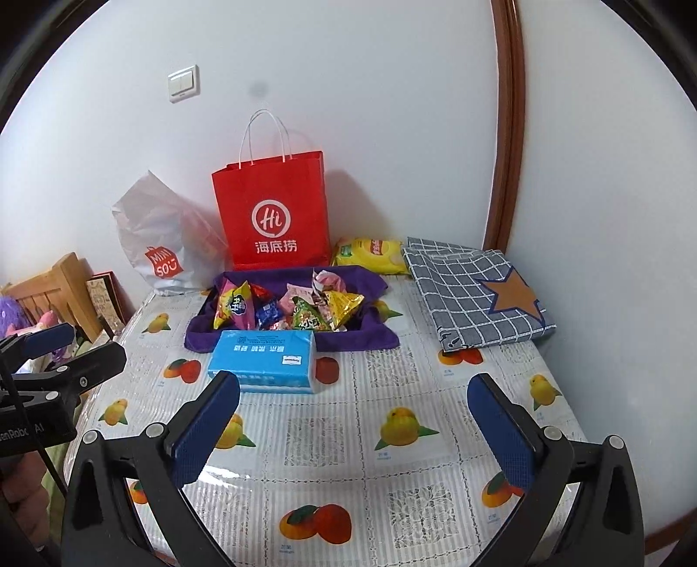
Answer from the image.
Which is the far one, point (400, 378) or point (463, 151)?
point (463, 151)
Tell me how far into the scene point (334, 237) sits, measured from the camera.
0.686 m
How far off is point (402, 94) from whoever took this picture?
0.481 m
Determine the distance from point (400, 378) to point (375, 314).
0.128 m
